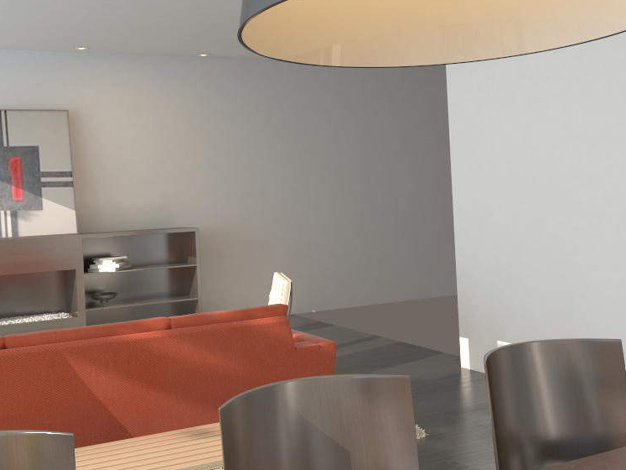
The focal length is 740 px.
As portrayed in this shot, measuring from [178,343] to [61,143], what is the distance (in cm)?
487

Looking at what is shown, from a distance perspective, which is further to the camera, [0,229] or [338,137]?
[338,137]

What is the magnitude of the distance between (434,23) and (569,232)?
4078 mm

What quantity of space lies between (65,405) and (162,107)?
18.4ft

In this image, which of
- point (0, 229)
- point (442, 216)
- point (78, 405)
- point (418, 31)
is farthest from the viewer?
point (442, 216)

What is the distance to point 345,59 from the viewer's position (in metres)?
1.23

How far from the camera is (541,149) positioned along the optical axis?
5.18 meters

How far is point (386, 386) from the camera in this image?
1769mm

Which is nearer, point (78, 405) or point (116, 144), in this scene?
point (78, 405)

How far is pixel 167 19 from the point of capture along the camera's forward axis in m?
6.79

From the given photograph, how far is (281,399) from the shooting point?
1.73 meters

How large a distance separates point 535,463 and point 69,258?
609cm

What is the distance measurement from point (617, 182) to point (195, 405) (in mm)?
2887

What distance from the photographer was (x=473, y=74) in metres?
5.73

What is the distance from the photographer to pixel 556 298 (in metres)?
5.17

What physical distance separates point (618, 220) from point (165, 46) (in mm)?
5143

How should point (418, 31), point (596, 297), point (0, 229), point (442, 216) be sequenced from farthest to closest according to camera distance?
point (442, 216) → point (0, 229) → point (596, 297) → point (418, 31)

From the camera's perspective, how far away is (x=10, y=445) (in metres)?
1.42

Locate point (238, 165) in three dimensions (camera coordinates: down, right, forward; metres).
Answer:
(-0.83, -0.90, 8.91)

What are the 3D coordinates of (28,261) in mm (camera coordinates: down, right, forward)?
(260, -2773, 7136)

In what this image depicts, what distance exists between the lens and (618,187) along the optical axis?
15.3 ft

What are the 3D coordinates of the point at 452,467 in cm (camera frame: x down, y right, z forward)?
(117, 71, 389)

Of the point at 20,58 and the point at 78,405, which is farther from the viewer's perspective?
the point at 20,58
